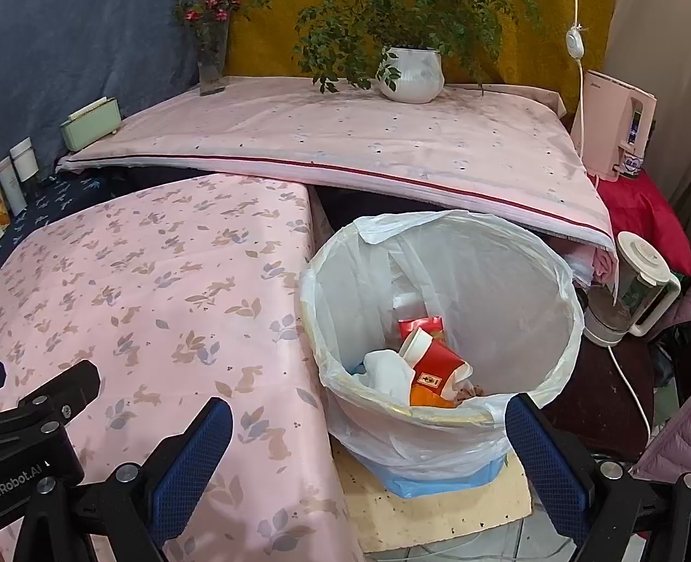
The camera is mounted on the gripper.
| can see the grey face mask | Nope. |
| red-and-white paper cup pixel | (431, 358) |
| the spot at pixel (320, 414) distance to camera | 23 cm. |
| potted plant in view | Yep. |
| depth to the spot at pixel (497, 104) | 74 cm. |
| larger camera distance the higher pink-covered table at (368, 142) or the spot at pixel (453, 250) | The higher pink-covered table at (368, 142). |
